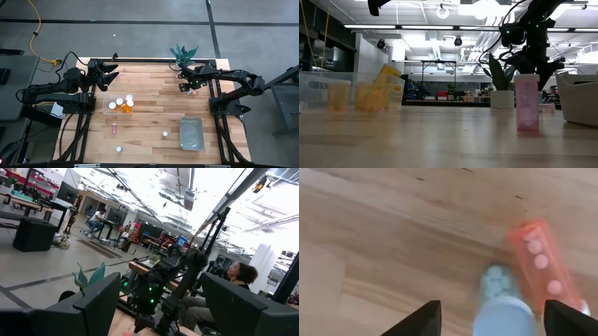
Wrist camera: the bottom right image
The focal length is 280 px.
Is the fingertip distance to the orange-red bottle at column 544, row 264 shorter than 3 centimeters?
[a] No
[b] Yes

a

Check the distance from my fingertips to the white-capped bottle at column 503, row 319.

0.4 centimeters

